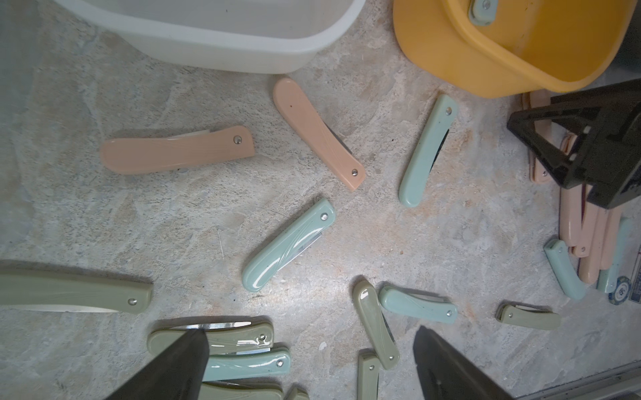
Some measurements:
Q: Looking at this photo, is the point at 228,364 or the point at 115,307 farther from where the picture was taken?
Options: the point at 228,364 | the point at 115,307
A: the point at 228,364
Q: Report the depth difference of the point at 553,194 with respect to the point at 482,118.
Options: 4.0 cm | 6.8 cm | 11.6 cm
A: 4.0 cm
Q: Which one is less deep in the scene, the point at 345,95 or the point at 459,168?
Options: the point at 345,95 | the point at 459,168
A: the point at 345,95
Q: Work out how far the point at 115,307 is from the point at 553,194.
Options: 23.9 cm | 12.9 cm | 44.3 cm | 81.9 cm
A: 44.3 cm
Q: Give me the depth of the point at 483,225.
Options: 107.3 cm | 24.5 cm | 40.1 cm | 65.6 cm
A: 24.5 cm
